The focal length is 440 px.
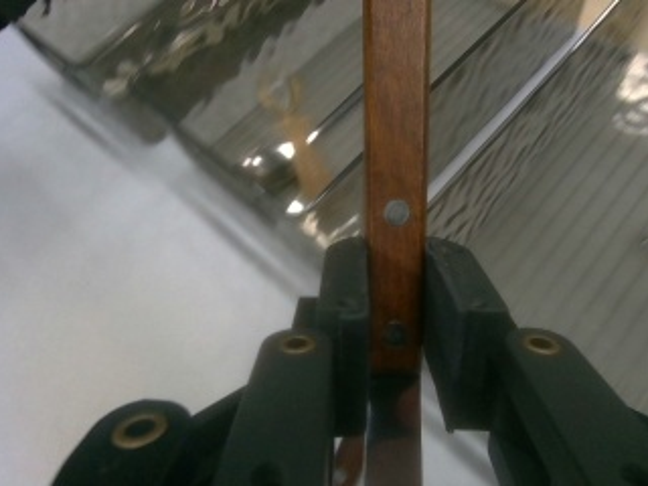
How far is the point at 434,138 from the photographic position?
0.239 metres

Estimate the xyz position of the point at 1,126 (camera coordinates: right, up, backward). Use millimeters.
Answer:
(-276, 100, -398)

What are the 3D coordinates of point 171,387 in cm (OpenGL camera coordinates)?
(-8.4, -8.1, -25.1)

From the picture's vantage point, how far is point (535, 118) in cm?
21.1

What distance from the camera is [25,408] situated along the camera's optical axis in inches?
10.49

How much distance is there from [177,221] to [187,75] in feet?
0.310

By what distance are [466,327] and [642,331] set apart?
0.195 meters

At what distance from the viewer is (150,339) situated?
0.268 metres

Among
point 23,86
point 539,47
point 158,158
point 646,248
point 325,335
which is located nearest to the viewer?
point 325,335

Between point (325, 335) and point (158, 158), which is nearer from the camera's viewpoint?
point (325, 335)

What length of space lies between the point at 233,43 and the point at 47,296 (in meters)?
0.207

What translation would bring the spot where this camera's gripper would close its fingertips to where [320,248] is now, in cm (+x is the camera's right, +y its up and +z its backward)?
(-1.8, 0.4, -11.0)

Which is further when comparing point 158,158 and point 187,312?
point 158,158

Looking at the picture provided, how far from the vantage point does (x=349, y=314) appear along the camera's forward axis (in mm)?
68

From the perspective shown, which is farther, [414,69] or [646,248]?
[646,248]

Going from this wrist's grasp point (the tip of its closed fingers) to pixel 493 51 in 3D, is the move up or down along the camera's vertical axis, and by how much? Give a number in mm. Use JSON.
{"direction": "up", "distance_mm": 109}

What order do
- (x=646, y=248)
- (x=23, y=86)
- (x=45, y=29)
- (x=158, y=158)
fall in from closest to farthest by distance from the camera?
(x=646, y=248), (x=158, y=158), (x=45, y=29), (x=23, y=86)

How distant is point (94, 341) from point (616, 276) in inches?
11.84

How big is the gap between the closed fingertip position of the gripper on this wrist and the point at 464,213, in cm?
11.6

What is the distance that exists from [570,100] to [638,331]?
0.130 m

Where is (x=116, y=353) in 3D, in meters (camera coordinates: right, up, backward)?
(-0.122, -0.065, -0.269)

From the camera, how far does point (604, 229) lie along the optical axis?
0.231m

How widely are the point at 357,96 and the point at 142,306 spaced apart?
7.97 inches

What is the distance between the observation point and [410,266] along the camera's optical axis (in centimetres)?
8.4

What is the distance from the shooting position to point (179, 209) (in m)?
0.310

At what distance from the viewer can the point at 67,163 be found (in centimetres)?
35.8

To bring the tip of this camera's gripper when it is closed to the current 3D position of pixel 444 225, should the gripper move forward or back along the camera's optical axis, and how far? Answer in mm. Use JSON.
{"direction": "forward", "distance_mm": 90}
